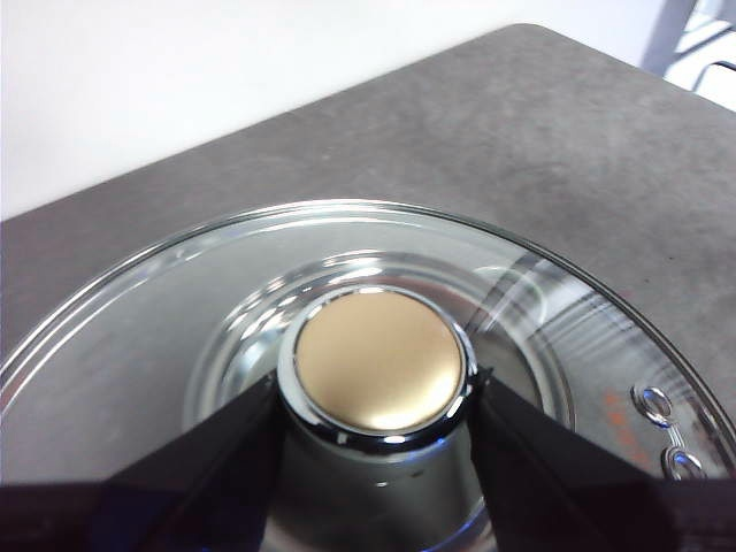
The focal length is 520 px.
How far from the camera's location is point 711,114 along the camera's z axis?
80.5 cm

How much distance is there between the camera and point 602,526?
67 mm

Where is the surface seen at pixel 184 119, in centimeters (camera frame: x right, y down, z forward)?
(-26.5, -21.8, 72.6)

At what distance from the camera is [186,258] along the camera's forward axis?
0.652ft

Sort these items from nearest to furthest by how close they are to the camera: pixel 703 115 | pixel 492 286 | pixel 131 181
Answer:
pixel 492 286 → pixel 131 181 → pixel 703 115

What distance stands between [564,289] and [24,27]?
0.624m

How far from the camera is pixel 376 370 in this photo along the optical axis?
0.349ft

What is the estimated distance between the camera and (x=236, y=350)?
0.188 m

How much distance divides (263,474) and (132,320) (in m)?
0.104

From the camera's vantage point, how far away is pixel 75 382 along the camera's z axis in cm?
17.3

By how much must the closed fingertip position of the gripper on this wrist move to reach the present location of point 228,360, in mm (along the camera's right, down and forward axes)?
(-53, 3, 54)

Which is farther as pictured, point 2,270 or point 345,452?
point 2,270

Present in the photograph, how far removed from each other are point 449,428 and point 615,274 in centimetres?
54.7

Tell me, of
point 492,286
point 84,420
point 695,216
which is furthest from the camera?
point 695,216

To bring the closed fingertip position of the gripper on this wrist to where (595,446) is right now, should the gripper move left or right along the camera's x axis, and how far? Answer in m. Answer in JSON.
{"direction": "right", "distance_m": 0.038}

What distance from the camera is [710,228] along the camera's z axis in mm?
632

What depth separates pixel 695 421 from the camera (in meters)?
0.160

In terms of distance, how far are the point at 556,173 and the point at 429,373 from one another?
2.190 ft

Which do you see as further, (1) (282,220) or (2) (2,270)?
(2) (2,270)

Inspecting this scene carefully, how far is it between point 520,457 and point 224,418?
0.055m

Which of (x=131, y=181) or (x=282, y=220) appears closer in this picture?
(x=282, y=220)

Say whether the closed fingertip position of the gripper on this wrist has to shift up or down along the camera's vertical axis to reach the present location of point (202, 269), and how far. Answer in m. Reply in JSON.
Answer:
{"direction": "up", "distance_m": 0.030}

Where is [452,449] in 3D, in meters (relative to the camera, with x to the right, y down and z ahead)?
(0.017, 0.038, 0.115)

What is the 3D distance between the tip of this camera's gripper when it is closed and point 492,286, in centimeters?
8.4

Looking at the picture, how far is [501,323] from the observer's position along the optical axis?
194mm

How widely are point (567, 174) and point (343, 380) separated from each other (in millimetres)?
678

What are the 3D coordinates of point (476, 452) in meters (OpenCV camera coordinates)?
(0.022, 0.039, 0.116)
